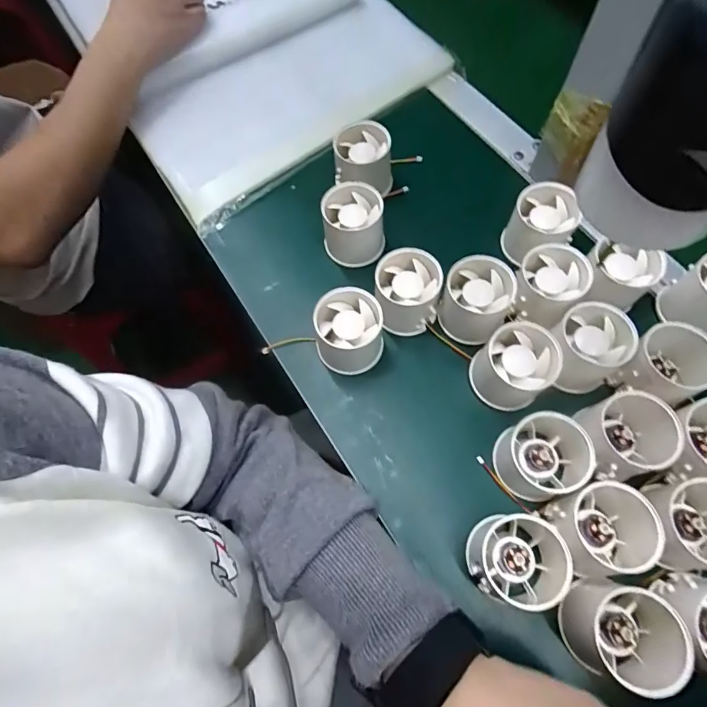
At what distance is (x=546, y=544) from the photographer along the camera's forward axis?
30.6 centimetres

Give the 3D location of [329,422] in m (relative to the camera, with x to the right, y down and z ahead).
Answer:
(-0.019, 0.056, 0.360)

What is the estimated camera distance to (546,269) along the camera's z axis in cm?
35.1

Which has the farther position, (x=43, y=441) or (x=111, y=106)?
(x=111, y=106)

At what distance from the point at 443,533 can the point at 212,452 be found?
0.574 ft

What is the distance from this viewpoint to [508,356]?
0.33 m

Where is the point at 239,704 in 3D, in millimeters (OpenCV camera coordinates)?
(-58, 179, 227)

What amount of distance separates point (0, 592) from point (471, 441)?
0.28m

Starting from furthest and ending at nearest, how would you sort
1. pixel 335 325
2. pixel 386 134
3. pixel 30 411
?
pixel 386 134, pixel 335 325, pixel 30 411

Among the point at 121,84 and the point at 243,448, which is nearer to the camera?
the point at 243,448

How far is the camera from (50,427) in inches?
7.82

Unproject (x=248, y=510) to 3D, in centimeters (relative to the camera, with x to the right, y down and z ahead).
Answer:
(-6.5, 9.6, 27.4)

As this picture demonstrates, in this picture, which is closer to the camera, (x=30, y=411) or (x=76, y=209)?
(x=30, y=411)

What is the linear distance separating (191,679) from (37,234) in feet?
1.42

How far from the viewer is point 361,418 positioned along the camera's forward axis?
1.177 feet

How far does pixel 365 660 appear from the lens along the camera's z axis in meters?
0.22

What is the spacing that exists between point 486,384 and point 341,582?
166 millimetres

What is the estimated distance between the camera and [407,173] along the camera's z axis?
443 mm

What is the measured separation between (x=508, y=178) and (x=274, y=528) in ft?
1.28

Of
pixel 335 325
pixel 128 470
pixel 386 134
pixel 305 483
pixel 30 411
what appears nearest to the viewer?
pixel 30 411

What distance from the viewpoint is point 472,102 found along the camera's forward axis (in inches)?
18.26

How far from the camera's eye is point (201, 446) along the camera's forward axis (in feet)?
0.85

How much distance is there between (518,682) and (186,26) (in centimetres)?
62.3
